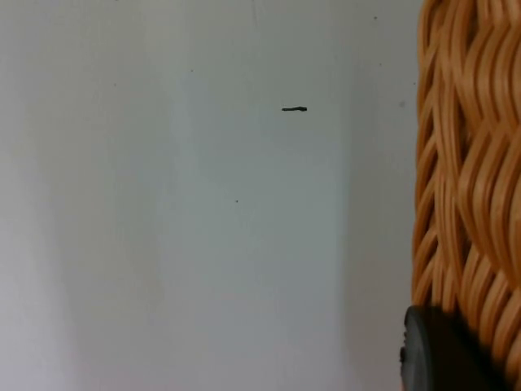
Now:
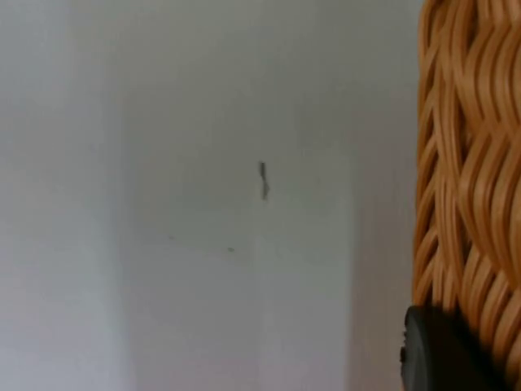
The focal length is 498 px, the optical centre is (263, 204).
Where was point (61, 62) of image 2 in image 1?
out of view
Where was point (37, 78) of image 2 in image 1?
out of view
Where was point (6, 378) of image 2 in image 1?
out of view
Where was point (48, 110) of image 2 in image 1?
out of view
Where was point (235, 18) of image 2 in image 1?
out of view
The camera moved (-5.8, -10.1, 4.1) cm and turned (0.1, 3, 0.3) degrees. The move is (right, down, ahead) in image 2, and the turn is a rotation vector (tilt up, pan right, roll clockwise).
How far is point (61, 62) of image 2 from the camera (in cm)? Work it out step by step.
Same point in image 1: out of view, so can't triangulate
Depth ~ 14.6 cm
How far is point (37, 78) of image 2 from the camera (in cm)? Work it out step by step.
Same point in image 1: out of view, so can't triangulate
Depth ~ 14.4 cm
